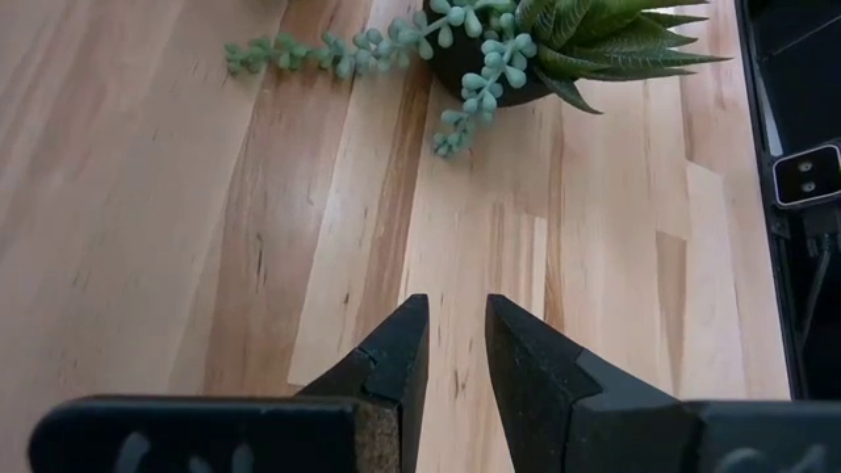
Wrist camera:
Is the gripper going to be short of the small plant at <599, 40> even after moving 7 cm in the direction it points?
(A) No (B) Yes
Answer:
(B) Yes
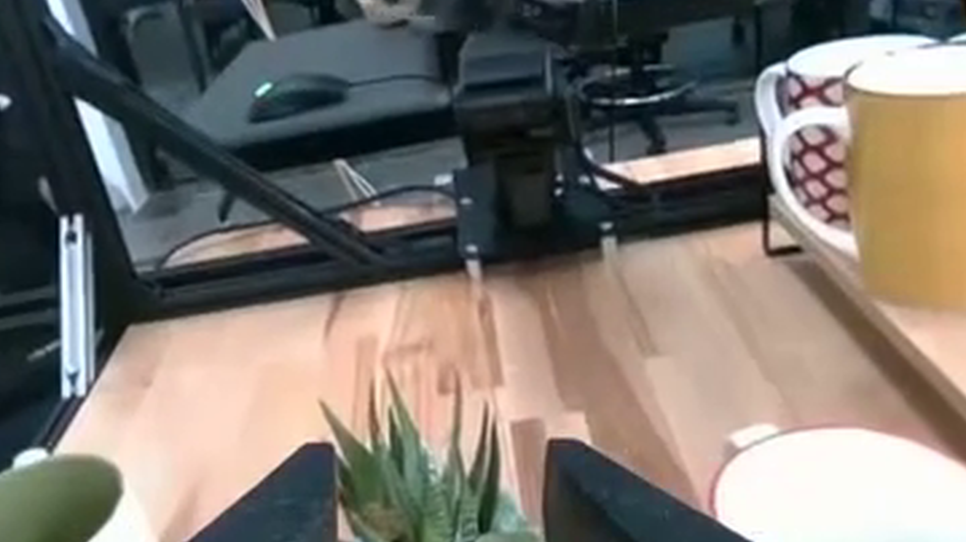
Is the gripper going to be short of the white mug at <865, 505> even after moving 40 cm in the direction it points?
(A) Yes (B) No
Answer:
(B) No
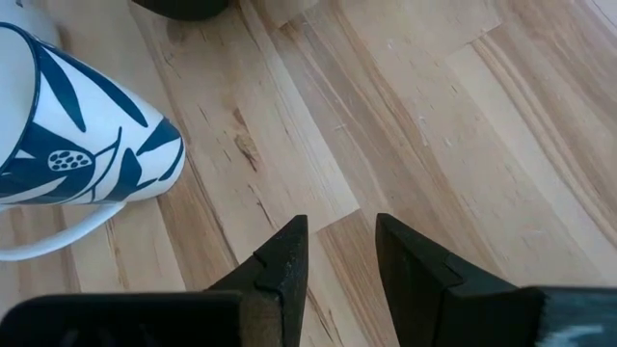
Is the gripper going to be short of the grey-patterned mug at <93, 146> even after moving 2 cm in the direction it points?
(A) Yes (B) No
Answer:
(A) Yes
